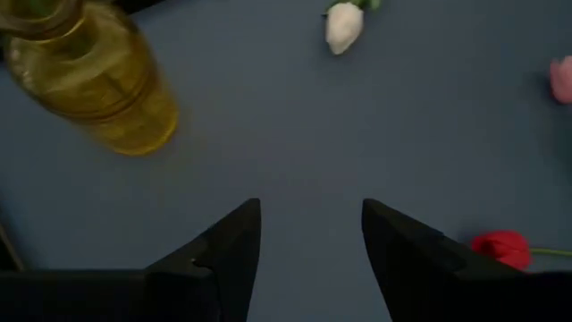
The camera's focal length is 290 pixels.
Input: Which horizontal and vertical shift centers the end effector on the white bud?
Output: 0.038 metres right and 0.084 metres up, then it's aligned.
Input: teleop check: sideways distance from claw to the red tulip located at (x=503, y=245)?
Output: Looks like 0.155 metres right.
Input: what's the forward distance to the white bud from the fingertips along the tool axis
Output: Something like 0.177 metres.
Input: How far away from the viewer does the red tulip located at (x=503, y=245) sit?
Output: Somewhere near 0.219 metres.
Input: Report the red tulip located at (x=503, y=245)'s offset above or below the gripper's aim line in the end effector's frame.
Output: The up/down move of the end effector in its own frame that lines it up with the red tulip located at (x=503, y=245) is 0.078 metres down.
